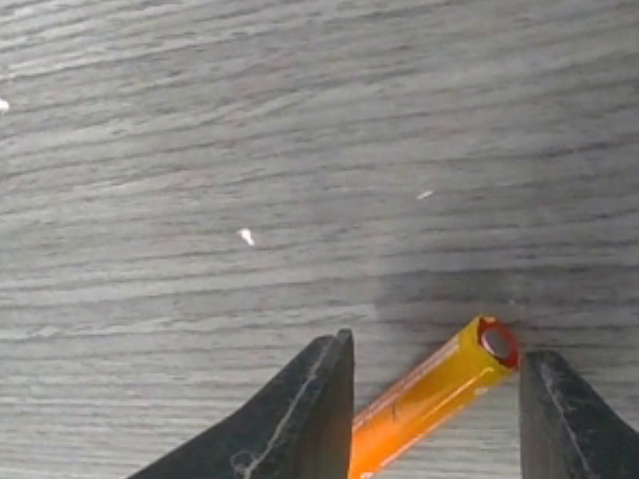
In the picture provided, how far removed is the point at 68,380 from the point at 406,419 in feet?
0.28

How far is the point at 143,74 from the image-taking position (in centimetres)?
16.7

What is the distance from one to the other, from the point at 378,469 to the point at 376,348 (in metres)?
0.02

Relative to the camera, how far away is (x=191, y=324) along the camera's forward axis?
183mm

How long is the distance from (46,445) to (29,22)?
9.6 centimetres

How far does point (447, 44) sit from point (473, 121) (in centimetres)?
1.2

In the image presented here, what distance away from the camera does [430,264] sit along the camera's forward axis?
0.497ft

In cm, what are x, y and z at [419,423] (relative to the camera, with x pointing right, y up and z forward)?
(1.7, -3.1, 15.7)

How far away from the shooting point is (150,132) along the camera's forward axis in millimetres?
171

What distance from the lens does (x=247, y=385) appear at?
7.15 inches

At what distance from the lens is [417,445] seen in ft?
0.55

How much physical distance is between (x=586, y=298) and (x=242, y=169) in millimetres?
62

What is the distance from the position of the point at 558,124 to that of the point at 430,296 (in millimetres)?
37

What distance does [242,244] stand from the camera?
0.557ft

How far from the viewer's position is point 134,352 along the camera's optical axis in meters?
0.19

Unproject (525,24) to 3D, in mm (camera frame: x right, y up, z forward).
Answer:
(29, 30, 129)

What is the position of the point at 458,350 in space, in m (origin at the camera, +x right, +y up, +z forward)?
(0.023, -0.018, 0.149)

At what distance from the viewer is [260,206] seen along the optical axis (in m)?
0.16
